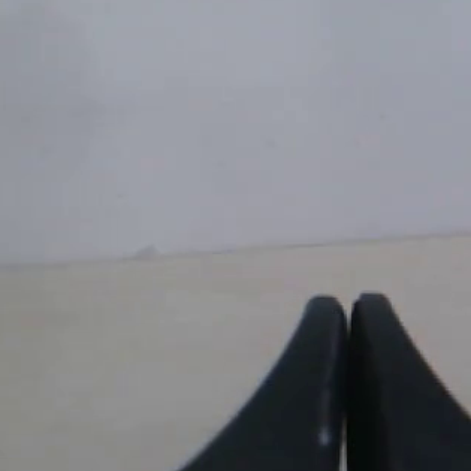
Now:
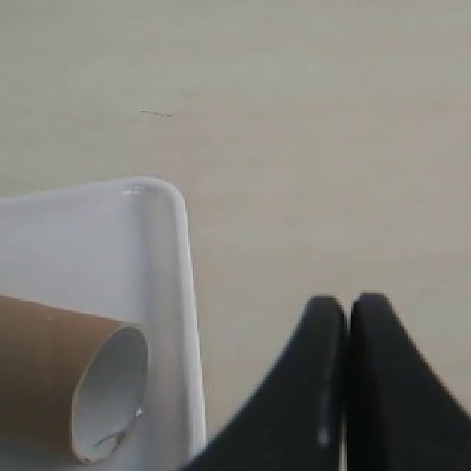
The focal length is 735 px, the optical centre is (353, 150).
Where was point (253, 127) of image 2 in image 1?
hidden
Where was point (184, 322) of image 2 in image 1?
out of view
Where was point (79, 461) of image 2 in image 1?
out of view
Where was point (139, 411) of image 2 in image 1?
out of view
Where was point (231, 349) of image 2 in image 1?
out of view
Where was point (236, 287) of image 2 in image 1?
out of view
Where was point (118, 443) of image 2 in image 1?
out of view
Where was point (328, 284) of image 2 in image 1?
out of view
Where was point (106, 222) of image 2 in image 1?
out of view
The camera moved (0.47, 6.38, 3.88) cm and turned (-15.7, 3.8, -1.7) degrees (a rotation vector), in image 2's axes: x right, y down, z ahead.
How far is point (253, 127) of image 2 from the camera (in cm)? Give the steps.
Match in image 1: hidden, so can't triangulate
Depth by eye ≈ 45.3 cm
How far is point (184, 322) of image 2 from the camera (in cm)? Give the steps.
Match in image 1: out of view, so can't triangulate
Depth by eye ≈ 33.1 cm
